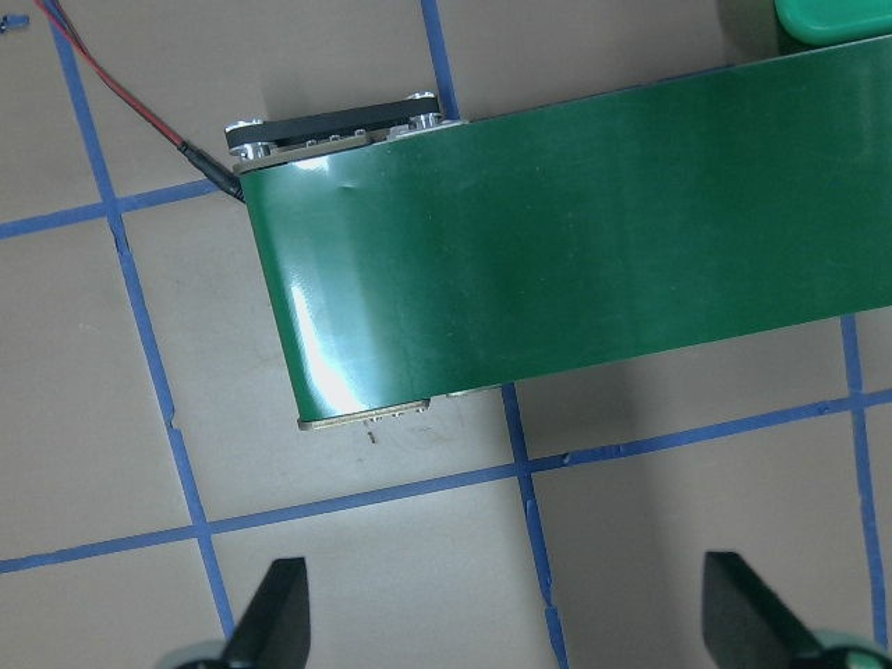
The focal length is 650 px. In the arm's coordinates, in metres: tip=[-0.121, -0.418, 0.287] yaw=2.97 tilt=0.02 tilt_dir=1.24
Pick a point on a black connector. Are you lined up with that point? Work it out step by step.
Black connector: at (218, 174)
Where the gripper would land: (474, 386)
Offset right in the image ≈ -0.166 m
Offset up in the image ≈ 0.133 m
Image right, in the arm's axes = (cos(yaw), sin(yaw)) = (cos(2.97), sin(2.97)) = (-0.985, 0.171)
Image up, in the arm's axes = (-sin(yaw), cos(yaw)) = (-0.171, -0.985)
Move = offset right · image right + offset up · image up = -0.166 · (-0.985, 0.171) + 0.133 · (-0.171, -0.985) = (0.141, -0.159) m
New position = tip + move = (-0.121, -0.418) + (0.141, -0.159) = (0.020, -0.577) m
Distance to move = √(0.141² + (-0.159)²) = 0.213 m
Lined up (within 0.02 m)? 0.213 ≥ 0.02, so no
